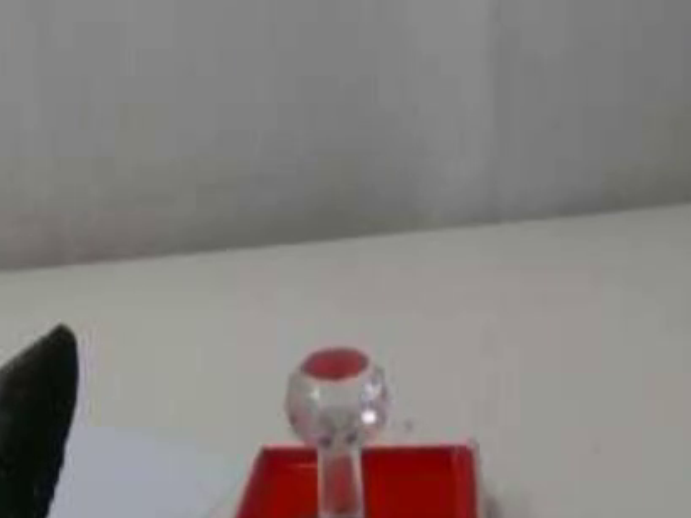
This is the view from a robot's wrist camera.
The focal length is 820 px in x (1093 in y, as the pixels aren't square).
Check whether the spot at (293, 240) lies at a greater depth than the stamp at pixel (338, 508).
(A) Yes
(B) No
A

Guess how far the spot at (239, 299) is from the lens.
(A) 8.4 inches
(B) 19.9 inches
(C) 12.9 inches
B

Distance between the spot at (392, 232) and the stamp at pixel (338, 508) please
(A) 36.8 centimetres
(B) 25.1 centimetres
A

